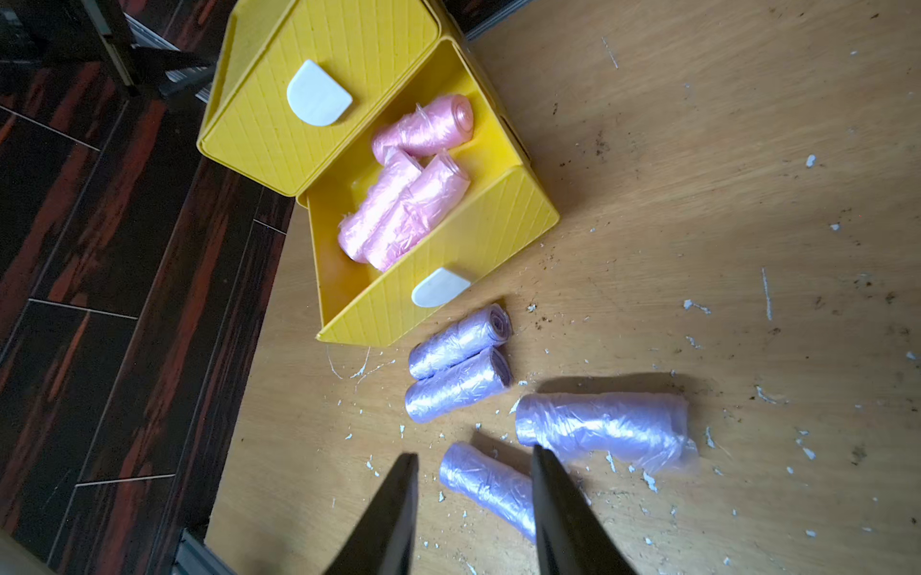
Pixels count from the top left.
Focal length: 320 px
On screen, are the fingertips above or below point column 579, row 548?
above

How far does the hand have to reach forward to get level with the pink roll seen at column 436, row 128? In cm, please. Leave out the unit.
22.9

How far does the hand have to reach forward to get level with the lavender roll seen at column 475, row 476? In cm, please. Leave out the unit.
9.7

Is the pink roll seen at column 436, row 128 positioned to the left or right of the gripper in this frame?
left

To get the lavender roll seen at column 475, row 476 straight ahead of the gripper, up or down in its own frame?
down

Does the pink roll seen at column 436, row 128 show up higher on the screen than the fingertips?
yes

